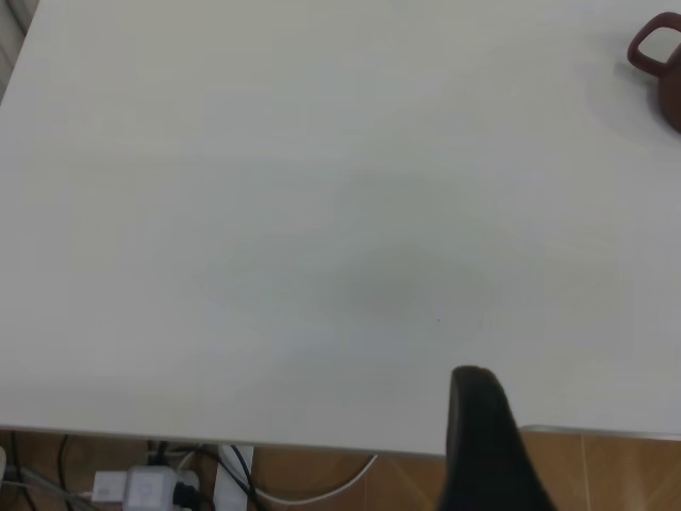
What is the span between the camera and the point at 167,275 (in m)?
0.503

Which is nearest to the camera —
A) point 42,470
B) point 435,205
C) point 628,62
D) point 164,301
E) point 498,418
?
point 498,418

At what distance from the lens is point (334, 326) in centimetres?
48.6

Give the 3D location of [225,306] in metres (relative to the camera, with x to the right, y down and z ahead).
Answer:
(-0.093, 0.032, 0.493)

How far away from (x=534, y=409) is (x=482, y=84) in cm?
28.9

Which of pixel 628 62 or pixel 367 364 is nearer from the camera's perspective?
pixel 367 364

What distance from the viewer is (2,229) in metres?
0.519

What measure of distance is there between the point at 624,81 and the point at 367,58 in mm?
228

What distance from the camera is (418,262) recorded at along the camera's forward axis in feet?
1.669

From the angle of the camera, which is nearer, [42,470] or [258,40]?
[258,40]

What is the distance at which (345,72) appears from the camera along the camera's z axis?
587mm

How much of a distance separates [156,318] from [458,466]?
1.406 ft

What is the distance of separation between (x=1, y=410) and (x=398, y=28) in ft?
1.499

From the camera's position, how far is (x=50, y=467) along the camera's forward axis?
4.080 ft

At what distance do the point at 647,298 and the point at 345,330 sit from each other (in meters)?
0.230

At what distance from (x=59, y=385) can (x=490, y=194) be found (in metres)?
0.358

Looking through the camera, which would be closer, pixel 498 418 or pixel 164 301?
pixel 498 418

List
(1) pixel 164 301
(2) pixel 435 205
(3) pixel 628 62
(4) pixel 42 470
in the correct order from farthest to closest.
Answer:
(4) pixel 42 470, (3) pixel 628 62, (2) pixel 435 205, (1) pixel 164 301

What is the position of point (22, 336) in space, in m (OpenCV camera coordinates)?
(-0.238, 0.054, 0.482)

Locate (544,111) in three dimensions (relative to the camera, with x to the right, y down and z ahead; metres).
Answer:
(0.171, -0.132, 0.570)

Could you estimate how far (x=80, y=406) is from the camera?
460 millimetres

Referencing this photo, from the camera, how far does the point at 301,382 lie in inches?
18.43

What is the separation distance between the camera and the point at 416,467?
125.9cm
